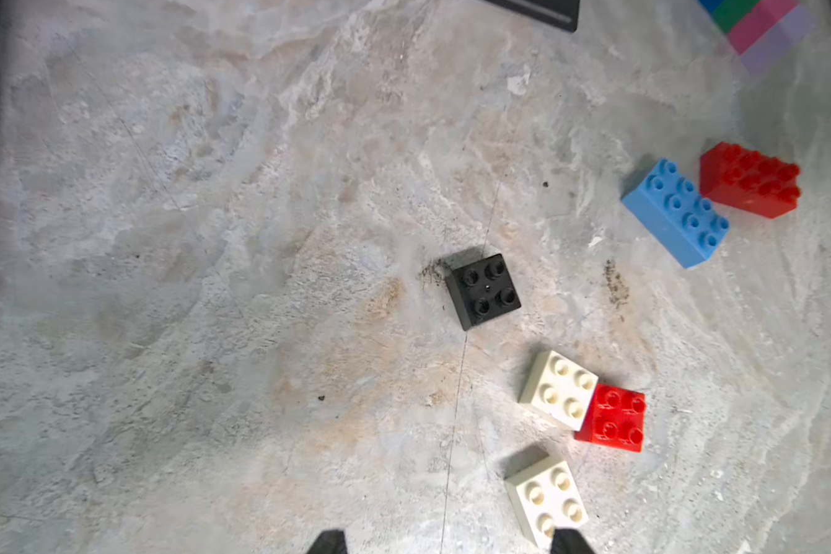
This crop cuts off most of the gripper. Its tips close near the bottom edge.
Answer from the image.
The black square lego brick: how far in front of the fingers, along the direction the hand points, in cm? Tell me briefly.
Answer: 15.4 centimetres in the pointing direction.
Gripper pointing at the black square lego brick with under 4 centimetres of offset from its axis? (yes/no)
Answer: yes
